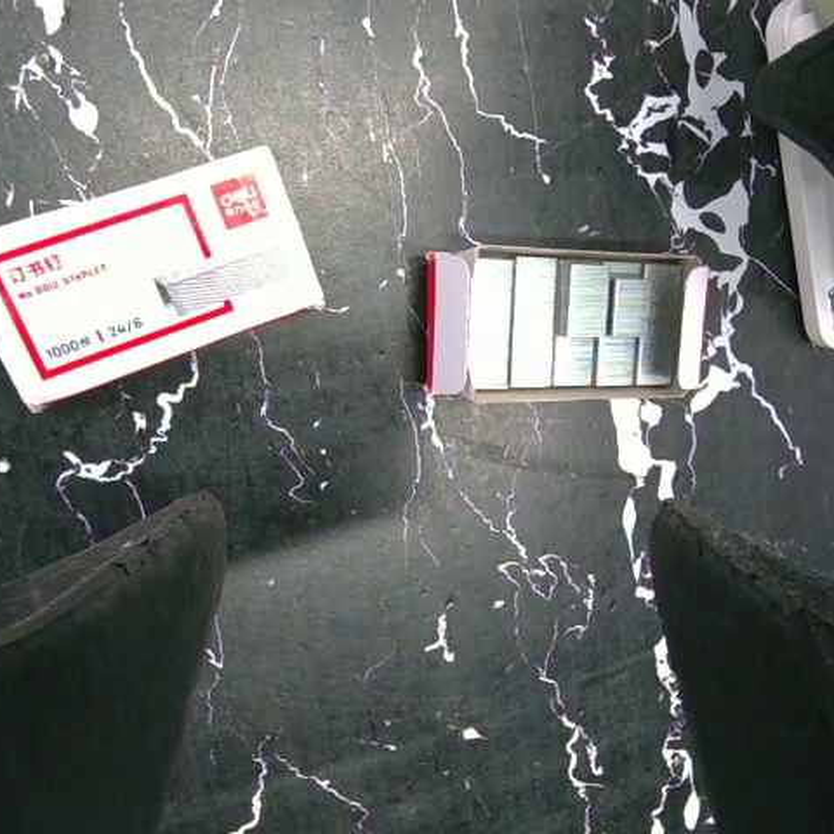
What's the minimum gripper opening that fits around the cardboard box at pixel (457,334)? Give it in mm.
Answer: 41
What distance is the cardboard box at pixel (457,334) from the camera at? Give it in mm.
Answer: 190
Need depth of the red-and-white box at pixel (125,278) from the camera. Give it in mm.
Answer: 160
